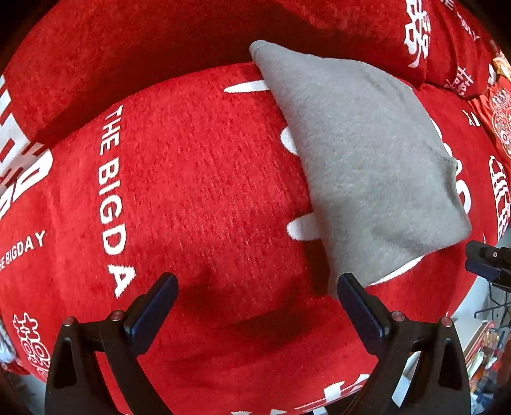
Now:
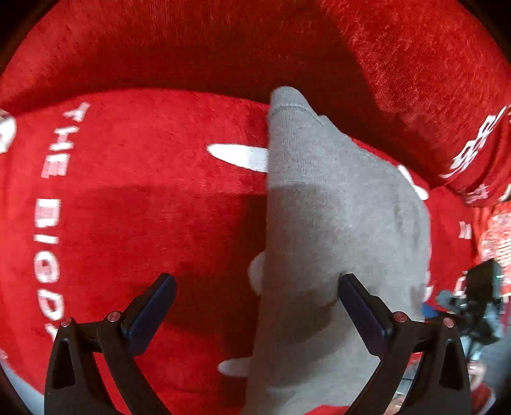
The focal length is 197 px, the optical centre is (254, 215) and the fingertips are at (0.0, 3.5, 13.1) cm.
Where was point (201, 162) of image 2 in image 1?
[223, 97]
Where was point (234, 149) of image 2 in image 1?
[242, 85]
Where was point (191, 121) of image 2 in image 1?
[205, 83]
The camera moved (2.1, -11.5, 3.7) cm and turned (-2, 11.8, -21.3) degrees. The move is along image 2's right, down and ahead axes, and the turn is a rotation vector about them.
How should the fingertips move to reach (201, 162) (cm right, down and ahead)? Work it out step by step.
Match in image 1: (223, 97)
Lens distortion: too large to triangulate
Depth ≈ 15.5 cm
Right of the camera ≈ -4.4 cm
Down from the camera ≈ -4.4 cm
From the fingertips = (right, down, depth) − fingertips = (-4.4, -4.4, 15.5) − (0.0, 3.5, 13.1) = (-4.4, -7.9, 2.4) cm
Between the fingers? no
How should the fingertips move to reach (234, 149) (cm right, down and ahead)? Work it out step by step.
Match in image 1: (242, 85)
Lens distortion: too large to triangulate
Depth ≈ 16.4 cm
Right of the camera ≈ -1.7 cm
Down from the camera ≈ -5.7 cm
From the fingertips = (right, down, depth) − fingertips = (-1.7, -5.7, 16.4) − (0.0, 3.5, 13.1) = (-1.7, -9.2, 3.3) cm
Between the fingers? no
